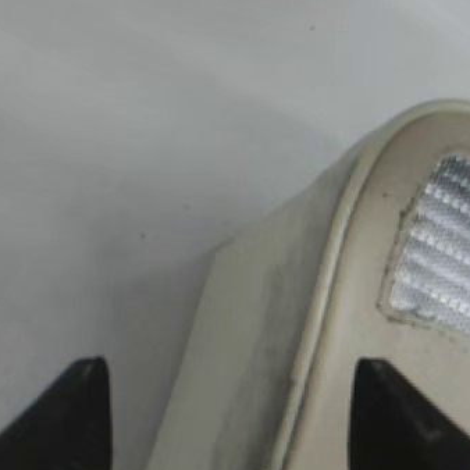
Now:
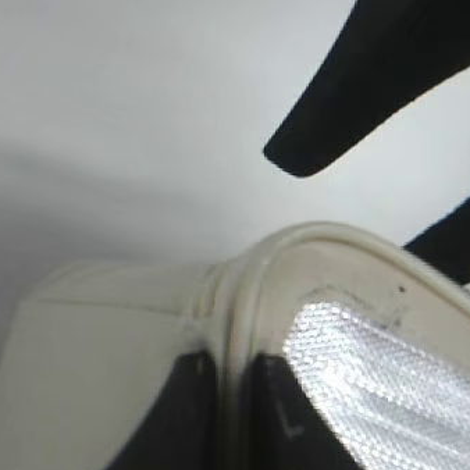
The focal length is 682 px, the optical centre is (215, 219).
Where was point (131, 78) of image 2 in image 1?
hidden
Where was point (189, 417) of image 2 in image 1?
on the gripper
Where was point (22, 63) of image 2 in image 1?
[348, 84]
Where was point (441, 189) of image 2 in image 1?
out of view
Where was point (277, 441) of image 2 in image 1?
on the gripper
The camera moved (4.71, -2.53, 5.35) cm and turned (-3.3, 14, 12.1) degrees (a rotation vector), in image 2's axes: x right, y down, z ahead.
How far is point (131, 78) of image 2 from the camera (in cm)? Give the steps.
Same point in image 1: hidden, so can't triangulate
Depth by eye ≈ 30.8 cm
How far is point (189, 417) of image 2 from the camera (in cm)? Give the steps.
Same point in image 1: it moves with the camera, so can't triangulate
Depth by eye ≈ 9.4 cm
